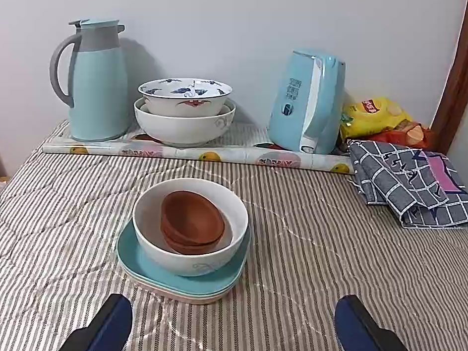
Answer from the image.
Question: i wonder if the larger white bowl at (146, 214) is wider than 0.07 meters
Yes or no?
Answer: Yes

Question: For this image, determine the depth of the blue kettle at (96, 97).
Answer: Somewhere near 49.7 centimeters.

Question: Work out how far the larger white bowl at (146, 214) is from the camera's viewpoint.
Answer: The camera is 31.8 centimeters from the larger white bowl at (146, 214).

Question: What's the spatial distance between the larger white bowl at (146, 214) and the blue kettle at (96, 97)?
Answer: It comes to 32.7 centimeters.

